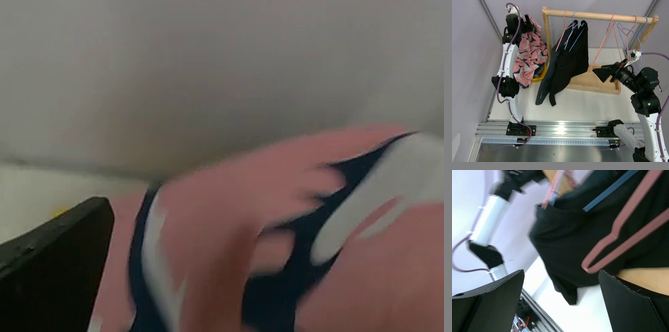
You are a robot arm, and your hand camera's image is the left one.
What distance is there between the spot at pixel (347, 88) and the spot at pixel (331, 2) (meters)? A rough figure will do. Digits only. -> 0.09
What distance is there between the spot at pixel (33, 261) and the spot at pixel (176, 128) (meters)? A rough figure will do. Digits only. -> 0.34
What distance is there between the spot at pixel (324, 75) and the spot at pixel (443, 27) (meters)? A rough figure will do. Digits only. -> 0.09
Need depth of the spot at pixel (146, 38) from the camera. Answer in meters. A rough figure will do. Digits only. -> 0.34
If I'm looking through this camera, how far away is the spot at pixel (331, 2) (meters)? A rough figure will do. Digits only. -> 0.29
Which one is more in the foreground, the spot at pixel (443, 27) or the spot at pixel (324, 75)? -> spot at pixel (443, 27)
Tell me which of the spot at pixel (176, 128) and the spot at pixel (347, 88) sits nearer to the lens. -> spot at pixel (347, 88)
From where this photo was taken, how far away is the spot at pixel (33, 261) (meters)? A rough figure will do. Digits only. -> 0.10
